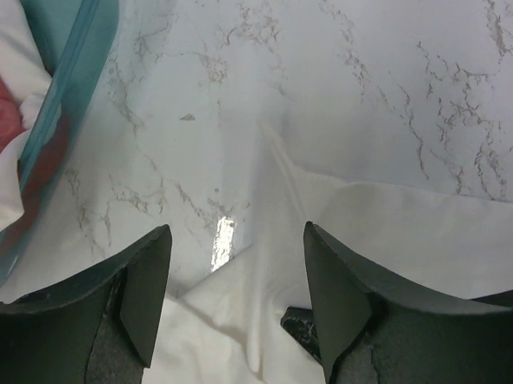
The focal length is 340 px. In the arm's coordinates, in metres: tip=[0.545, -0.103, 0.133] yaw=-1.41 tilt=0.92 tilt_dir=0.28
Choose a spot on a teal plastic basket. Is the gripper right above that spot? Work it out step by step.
Teal plastic basket: at (71, 36)
Where the gripper would land: (260, 220)
Offset right in the picture ≈ -0.104 m
Offset up in the picture ≈ 0.113 m
Picture right, in the arm's axes = (cos(yaw), sin(yaw)) = (cos(-1.41), sin(-1.41)) = (0.160, -0.987)
Picture up, in the arm's axes = (-sin(yaw), cos(yaw)) = (0.987, 0.160)
Move = offset right × picture right + offset up × picture up = -0.104 × (0.160, -0.987) + 0.113 × (0.987, 0.160) = (0.095, 0.121) m
New position = tip + move = (0.545, -0.103) + (0.095, 0.121) = (0.640, 0.018) m
Length of the move = √(0.095² + 0.121²) = 0.154 m
Lined up (within 0.02 m)? 0.154 ≥ 0.02, so no
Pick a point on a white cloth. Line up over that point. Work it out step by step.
White cloth: at (223, 347)
Where the gripper would land: (260, 220)
Offset right in the picture ≈ -0.032 m
Offset up in the picture ≈ -0.101 m
Picture right, in the arm's axes = (cos(yaw), sin(yaw)) = (cos(-1.41), sin(-1.41)) = (0.160, -0.987)
Picture up, in the arm's axes = (-sin(yaw), cos(yaw)) = (0.987, 0.160)
Move = offset right × picture right + offset up × picture up = -0.032 × (0.160, -0.987) + (-0.101) × (0.987, 0.160) = (-0.105, 0.015) m
New position = tip + move = (0.545, -0.103) + (-0.105, 0.015) = (0.440, -0.088) m
Length of the move = √((-0.105)² + 0.015²) = 0.106 m
Already lined up (within 0.02 m)? 0.106 ≥ 0.02, so no
